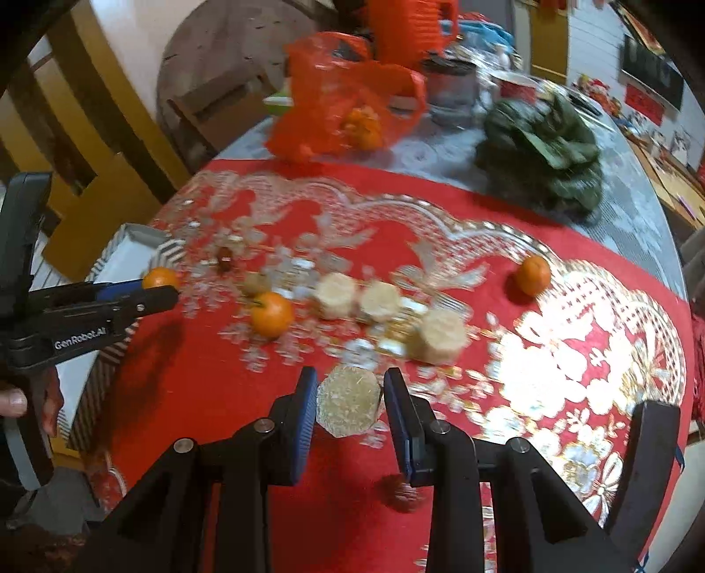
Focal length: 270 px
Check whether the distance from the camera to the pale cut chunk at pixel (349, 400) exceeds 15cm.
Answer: no
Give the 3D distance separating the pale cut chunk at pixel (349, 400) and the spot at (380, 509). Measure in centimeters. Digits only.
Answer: 9.6
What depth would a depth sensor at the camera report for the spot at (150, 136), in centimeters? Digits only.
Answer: 56.9
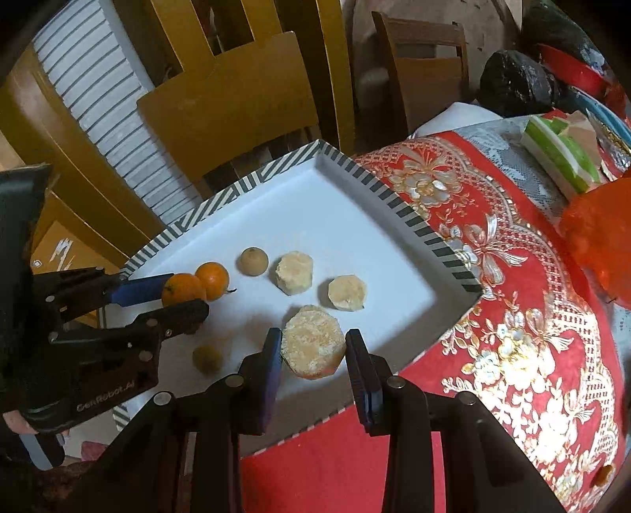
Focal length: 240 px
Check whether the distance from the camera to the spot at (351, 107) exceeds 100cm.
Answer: no
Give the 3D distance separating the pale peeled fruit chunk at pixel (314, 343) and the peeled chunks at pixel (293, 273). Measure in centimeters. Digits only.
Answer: 9.0
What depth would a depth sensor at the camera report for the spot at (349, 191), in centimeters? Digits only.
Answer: 24.2
